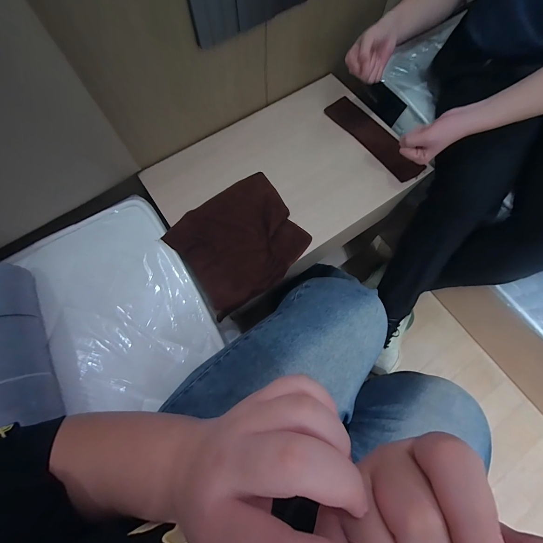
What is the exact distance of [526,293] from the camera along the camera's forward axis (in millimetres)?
752

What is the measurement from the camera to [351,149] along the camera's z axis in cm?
66.2

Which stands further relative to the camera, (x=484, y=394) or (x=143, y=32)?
(x=484, y=394)

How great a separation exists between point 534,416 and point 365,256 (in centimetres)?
80.8

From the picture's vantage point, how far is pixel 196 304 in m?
0.569

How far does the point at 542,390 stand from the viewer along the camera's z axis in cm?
97.6

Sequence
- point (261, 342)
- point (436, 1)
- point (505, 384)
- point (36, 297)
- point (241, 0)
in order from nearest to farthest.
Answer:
point (261, 342)
point (241, 0)
point (36, 297)
point (436, 1)
point (505, 384)

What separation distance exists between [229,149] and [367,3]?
48.8 centimetres

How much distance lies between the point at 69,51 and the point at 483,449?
0.908 m

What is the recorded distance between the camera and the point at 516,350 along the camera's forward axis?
39.73 inches

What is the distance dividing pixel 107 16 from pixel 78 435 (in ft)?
1.926

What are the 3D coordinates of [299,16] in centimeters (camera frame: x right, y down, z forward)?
(5.9, -54.6, 57.4)

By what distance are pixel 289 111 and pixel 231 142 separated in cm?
17.7

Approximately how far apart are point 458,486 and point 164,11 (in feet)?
2.208

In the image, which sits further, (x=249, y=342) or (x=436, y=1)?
(x=436, y=1)

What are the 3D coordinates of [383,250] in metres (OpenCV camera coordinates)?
(0.473, -0.087, 1.134)

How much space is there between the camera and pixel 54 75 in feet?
1.442

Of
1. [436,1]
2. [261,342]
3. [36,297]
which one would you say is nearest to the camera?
[261,342]

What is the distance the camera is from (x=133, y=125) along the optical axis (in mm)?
550

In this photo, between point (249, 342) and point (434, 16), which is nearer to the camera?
point (249, 342)

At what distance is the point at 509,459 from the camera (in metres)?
0.913

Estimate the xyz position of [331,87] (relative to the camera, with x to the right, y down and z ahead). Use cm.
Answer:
(16.2, -49.8, 72.9)

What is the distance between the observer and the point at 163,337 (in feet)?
1.779
